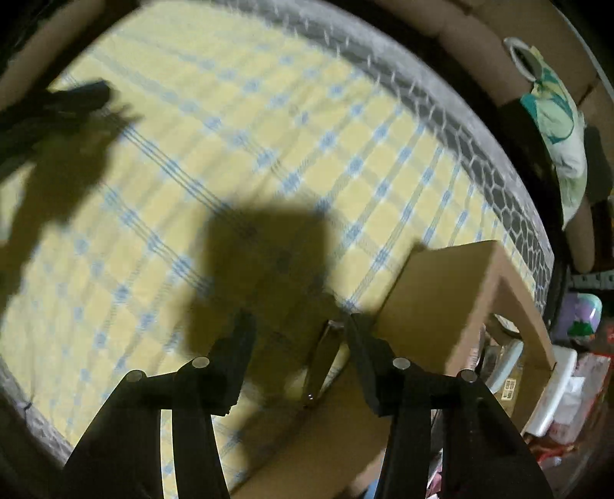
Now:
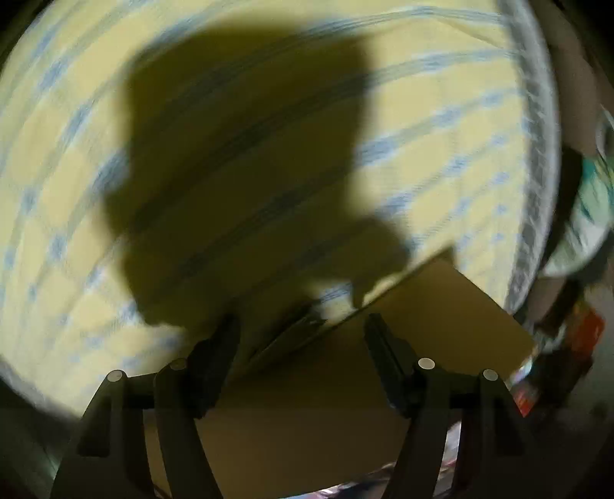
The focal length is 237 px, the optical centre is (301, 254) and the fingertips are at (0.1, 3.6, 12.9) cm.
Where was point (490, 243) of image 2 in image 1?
[459, 223]
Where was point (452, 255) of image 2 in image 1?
[425, 248]
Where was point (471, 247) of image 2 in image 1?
[440, 235]
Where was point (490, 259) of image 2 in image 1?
[469, 235]
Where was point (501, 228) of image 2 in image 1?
[462, 207]
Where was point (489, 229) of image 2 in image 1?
[449, 214]
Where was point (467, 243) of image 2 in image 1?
[434, 234]
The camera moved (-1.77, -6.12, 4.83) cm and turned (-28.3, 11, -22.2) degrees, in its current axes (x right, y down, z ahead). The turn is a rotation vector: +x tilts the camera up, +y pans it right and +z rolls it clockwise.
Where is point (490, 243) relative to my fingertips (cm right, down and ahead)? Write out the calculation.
Match in image 1: (459, 223)
Lens distortion: too large to triangulate
Depth ≈ 14.7 cm
Right of the camera ≈ 15.3 cm
Down from the camera ≈ -0.9 cm
From the fingertips = (right, down, depth) - fingertips = (15.3, -0.9, 14.7) - (0.1, 3.6, 12.9) = (15.2, -4.5, 1.8) cm
Between the fingers? no
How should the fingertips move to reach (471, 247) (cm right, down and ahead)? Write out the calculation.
Match in image 1: (440, 235)
Lens distortion: too large to triangulate
Depth ≈ 13.9 cm
Right of the camera ≈ 12.3 cm
Down from the camera ≈ -0.6 cm
From the fingertips = (right, down, depth) - fingertips = (12.3, -0.6, 13.9) - (0.1, 3.6, 12.9) = (12.2, -4.2, 1.0) cm
Between the fingers? no
